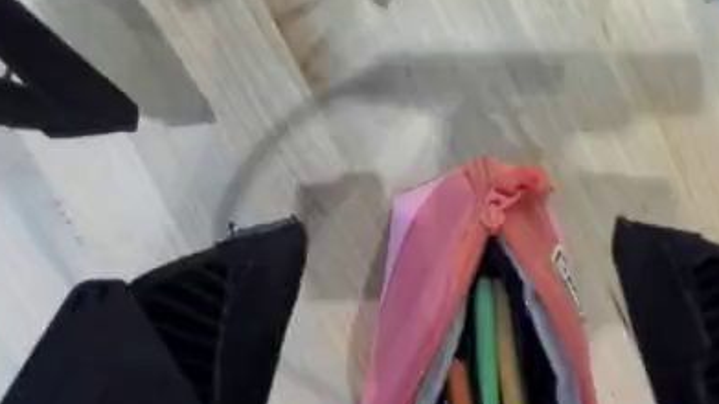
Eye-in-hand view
Question: Looking at this photo, what's the depth of the spot at pixel column 431, row 318? Reply in plain English.
Answer: Maybe 0.254 m.

Question: Find the depth of the spot at pixel column 135, row 169. Reply in plain English.
Answer: I'd estimate 0.352 m.

Question: Looking at this photo, what's the depth of the spot at pixel column 131, row 191? Reply in plain English.
Answer: The depth is 0.354 m.

Question: Find the distance between the spot at pixel column 320, row 230 and the camera. Reply in plain English.
Answer: Depth: 0.347 m.

Question: What's the distance from my viewpoint to the spot at pixel column 570, row 184? Reply in plain English.
Answer: Roughly 0.329 m from the viewpoint.

